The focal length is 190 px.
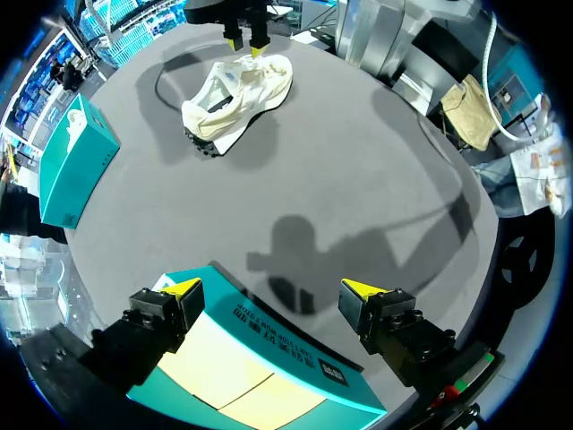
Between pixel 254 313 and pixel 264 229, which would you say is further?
pixel 264 229

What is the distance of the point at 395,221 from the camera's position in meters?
0.312

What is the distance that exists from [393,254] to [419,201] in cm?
13.2

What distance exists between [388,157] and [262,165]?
10.12 inches

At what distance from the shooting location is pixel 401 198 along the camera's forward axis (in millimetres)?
320

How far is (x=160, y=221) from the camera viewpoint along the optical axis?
12.38 inches

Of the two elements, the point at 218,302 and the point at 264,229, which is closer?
the point at 218,302

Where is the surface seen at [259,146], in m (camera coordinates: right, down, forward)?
(-0.040, -0.128, 0.339)

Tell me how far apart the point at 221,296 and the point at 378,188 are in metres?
0.321

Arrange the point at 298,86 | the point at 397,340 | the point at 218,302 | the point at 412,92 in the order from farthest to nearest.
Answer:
the point at 412,92 > the point at 298,86 > the point at 218,302 > the point at 397,340

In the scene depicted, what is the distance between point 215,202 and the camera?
32.1cm

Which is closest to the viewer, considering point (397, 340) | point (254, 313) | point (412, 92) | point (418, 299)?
point (397, 340)

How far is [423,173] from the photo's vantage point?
33.0 centimetres

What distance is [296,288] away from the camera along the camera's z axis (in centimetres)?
29.5

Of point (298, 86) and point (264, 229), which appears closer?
point (264, 229)

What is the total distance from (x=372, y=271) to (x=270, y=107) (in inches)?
14.58

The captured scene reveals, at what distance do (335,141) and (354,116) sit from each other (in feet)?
0.297

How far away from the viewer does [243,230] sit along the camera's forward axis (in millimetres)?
312

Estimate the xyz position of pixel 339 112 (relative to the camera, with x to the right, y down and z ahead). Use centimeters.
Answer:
(12.8, -22.2, 35.5)

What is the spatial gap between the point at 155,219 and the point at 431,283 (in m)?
0.586

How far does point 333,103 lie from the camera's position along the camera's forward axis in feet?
1.180

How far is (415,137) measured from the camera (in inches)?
13.65

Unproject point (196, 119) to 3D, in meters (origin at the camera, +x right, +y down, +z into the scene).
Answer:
(-0.131, -0.148, 0.248)
